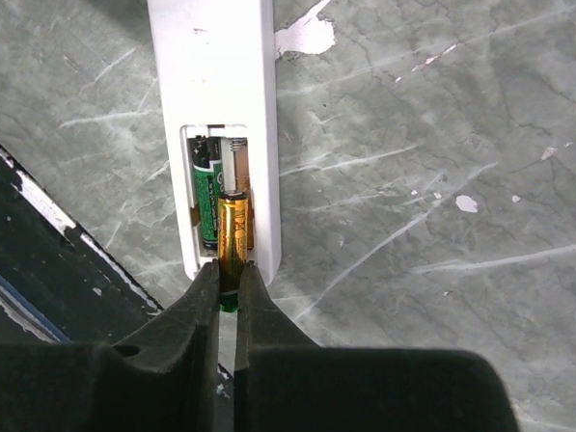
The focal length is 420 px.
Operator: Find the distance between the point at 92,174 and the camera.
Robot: Roughly 17.2 cm.
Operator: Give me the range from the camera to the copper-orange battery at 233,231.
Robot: Roughly 13.9 cm.
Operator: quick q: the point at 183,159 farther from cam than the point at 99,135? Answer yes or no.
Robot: No.
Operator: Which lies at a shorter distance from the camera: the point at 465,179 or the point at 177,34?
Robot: The point at 177,34.
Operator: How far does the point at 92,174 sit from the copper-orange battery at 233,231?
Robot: Roughly 7.8 cm.
